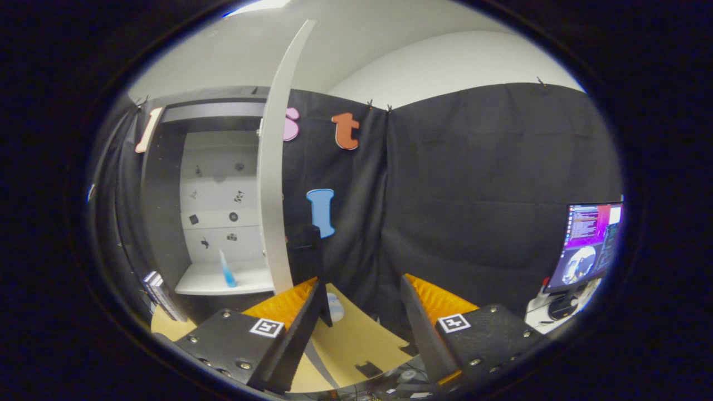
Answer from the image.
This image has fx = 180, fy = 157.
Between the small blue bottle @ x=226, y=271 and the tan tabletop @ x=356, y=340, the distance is 55.7 cm.
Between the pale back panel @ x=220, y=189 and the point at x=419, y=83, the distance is 153.5 cm.
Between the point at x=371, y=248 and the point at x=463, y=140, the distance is 107.1 cm.
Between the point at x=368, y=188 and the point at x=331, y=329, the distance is 103.7 cm.
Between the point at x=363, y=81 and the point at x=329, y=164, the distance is 149.4 cm.
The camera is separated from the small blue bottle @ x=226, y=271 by 39.1 cm.
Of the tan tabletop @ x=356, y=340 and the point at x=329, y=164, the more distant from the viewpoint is the point at x=329, y=164.
